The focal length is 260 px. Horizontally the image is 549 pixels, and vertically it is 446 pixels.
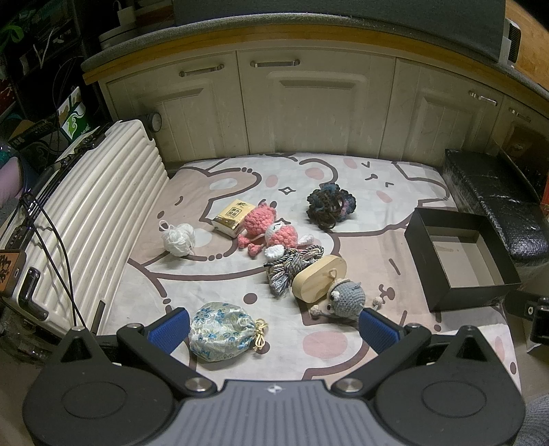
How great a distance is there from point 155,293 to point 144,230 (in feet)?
0.602

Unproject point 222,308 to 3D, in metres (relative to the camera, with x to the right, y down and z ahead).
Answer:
(-0.072, 0.082, 0.350)

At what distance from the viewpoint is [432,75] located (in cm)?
40.7

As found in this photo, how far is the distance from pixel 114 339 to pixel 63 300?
0.342m

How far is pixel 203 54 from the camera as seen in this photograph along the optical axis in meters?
0.419

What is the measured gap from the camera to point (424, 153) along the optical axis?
1.930 feet

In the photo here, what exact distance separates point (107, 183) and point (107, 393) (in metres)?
0.475

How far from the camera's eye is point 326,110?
0.536 m

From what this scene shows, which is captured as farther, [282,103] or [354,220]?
[282,103]

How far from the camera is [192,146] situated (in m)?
0.633

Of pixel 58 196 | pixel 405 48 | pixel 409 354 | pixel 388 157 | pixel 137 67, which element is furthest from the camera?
pixel 388 157

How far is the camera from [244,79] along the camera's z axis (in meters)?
0.483

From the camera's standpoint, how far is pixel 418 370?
0.198 feet

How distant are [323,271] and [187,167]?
490 millimetres

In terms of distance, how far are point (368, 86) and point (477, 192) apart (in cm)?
34.9

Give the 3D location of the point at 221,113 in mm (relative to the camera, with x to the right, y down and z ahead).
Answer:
(-130, -338, 556)

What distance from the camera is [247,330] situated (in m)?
0.327

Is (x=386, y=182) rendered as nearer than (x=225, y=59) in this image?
No

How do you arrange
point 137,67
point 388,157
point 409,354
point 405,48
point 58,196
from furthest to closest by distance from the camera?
point 388,157
point 137,67
point 405,48
point 58,196
point 409,354

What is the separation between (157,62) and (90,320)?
56.0 cm

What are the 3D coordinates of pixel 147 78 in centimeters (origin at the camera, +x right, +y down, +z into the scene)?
(-30.4, -41.5, 45.7)

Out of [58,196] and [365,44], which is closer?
[58,196]

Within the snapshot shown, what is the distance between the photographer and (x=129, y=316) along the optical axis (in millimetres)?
386
